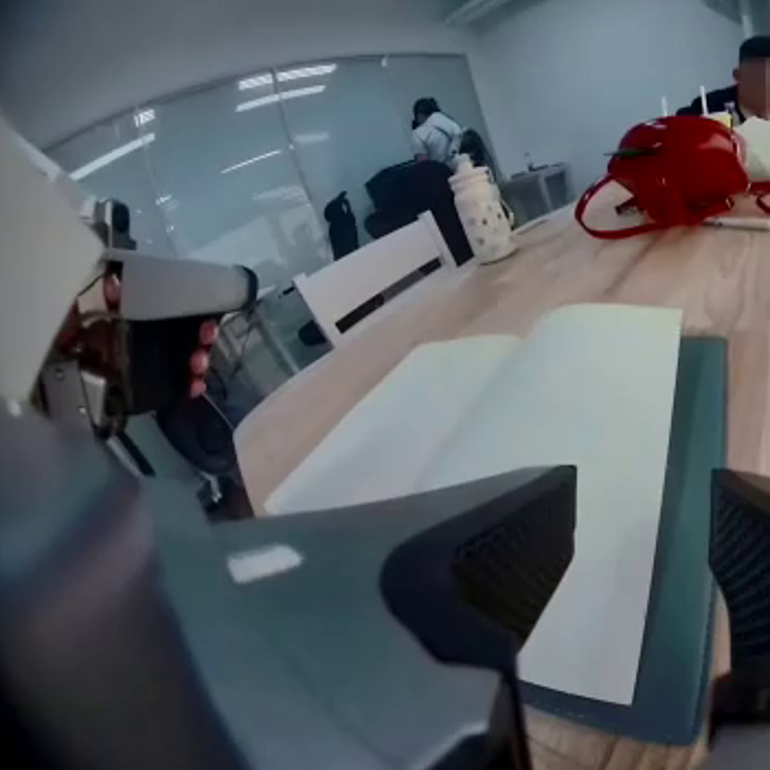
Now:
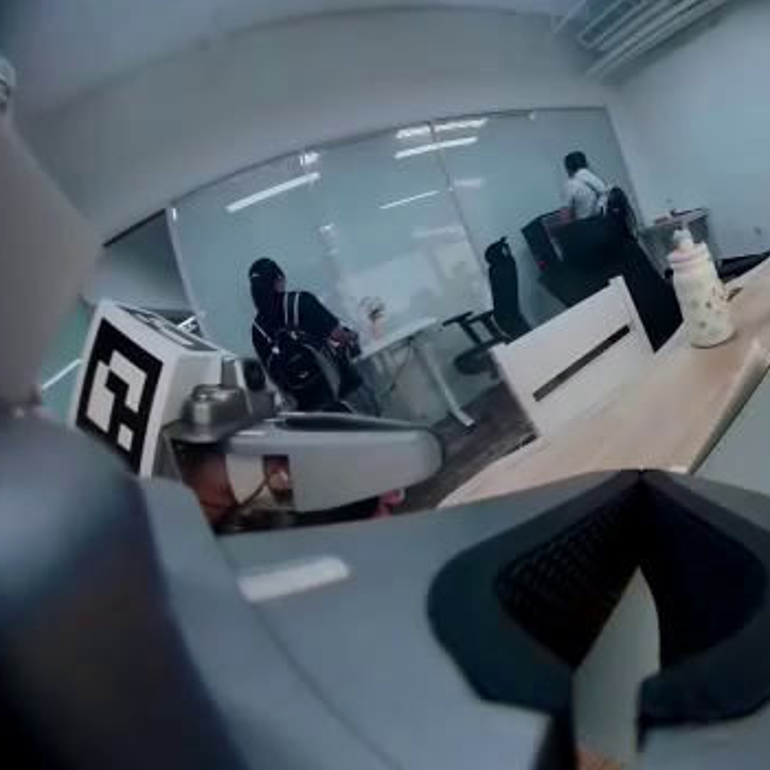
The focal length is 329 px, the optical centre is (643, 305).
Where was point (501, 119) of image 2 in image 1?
[351, 65]
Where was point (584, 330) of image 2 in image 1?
[390, 261]
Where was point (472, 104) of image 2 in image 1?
[323, 48]
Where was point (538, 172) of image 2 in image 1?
[387, 122]
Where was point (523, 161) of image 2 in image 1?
[372, 111]
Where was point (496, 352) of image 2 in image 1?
[299, 282]
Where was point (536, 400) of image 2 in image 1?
[339, 329]
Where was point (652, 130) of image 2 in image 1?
[514, 82]
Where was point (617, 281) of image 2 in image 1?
[425, 216]
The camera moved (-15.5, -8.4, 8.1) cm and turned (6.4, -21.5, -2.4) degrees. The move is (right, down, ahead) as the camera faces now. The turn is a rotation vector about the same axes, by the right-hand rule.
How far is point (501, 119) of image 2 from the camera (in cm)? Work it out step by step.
Same point in image 1: (351, 65)
Lens distortion: too large to triangulate
Depth by eye ≈ 283.7 cm
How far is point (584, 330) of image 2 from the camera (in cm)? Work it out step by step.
Same point in image 1: (390, 261)
Lens distortion: too large to triangulate
Depth by eye ≈ 69.5 cm
